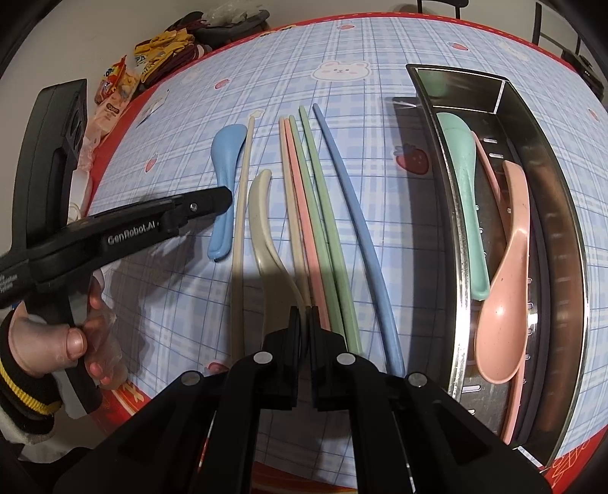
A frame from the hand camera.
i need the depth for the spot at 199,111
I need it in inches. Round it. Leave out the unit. 10
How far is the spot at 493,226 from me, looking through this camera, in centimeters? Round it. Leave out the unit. 11
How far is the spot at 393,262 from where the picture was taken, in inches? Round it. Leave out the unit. 5
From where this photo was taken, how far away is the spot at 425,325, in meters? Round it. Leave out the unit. 0.11
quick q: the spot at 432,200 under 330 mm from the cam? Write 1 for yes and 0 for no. 1
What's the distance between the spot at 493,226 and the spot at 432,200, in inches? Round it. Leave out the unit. 2
